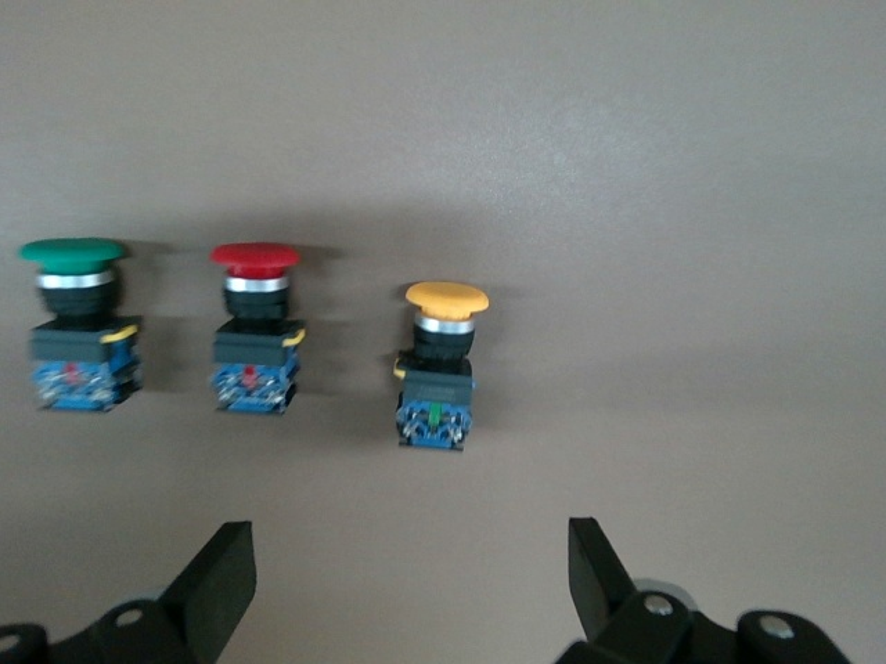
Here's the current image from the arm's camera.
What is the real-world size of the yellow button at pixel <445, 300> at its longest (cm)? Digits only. 3.6
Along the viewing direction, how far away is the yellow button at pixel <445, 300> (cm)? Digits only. 24.5
